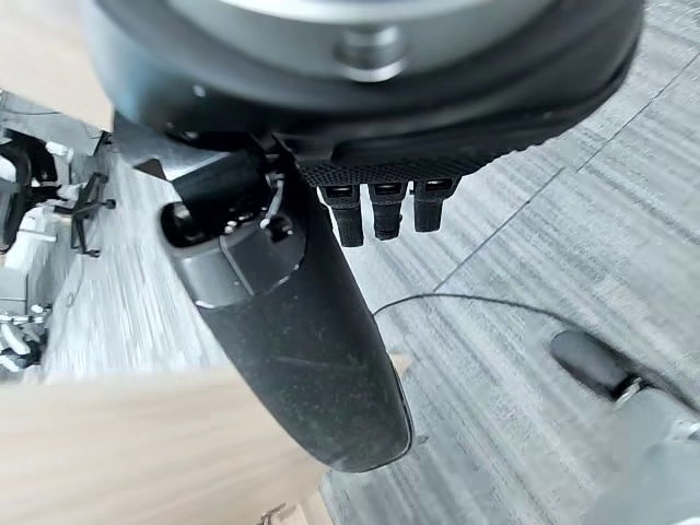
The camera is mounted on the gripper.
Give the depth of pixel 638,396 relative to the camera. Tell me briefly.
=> The camera is 46.0 cm from pixel 638,396.
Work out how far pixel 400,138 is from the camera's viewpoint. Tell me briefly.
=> It's about 5.5 cm away.
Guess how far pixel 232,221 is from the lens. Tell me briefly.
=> Pixel 232,221 sits about 6.5 cm away.
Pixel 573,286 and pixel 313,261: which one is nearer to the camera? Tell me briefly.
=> Pixel 313,261 is closer.
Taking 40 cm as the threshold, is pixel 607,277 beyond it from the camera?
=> Yep
